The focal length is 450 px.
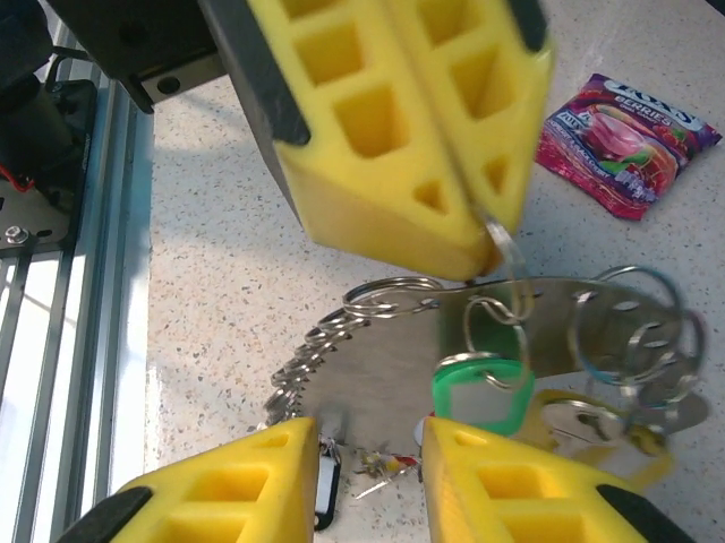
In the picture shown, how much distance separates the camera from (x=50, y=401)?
271 millimetres

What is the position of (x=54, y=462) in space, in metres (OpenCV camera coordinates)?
(-0.179, 0.108, 0.253)

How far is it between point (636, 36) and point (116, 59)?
0.628 m

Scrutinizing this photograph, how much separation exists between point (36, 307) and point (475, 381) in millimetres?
323

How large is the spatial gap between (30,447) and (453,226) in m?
0.299

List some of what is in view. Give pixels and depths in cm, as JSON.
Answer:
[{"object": "metal rail", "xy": [57, 283], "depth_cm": 31.5}]

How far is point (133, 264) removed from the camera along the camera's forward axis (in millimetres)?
330

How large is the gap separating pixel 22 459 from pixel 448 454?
0.942ft

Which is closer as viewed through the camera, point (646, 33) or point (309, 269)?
point (309, 269)

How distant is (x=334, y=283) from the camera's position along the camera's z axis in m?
0.325

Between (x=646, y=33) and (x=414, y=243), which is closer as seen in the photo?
(x=414, y=243)

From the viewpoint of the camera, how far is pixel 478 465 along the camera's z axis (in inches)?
2.76

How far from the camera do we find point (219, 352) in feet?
0.958

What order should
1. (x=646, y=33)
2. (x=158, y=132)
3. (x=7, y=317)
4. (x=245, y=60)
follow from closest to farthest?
(x=245, y=60) < (x=7, y=317) < (x=158, y=132) < (x=646, y=33)

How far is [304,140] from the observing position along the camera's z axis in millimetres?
68

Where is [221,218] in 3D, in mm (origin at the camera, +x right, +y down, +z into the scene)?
(-113, -45, 352)

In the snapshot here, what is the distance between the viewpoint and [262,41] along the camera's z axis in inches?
2.64

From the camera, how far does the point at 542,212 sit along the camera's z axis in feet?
1.219
